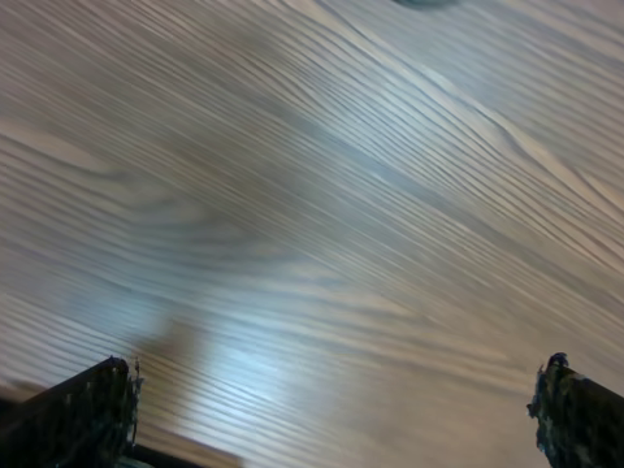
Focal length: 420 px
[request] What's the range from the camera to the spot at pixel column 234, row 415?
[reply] The estimated depth of the spot at pixel column 234, row 415 from the camera is 357 mm.
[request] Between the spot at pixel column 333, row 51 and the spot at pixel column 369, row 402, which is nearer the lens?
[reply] In this photo, of the spot at pixel column 369, row 402 and the spot at pixel column 333, row 51, the one closer to the camera is the spot at pixel column 333, row 51.
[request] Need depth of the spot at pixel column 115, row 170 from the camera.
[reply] The spot at pixel column 115, row 170 lies at roughly 299 mm from the camera.
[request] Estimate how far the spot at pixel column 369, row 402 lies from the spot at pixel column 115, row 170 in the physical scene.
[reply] A string stretched from the spot at pixel column 115, row 170 to the spot at pixel column 369, row 402 would measure 272 mm.
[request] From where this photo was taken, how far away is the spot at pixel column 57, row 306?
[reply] The camera depth at the spot at pixel column 57, row 306 is 322 mm.
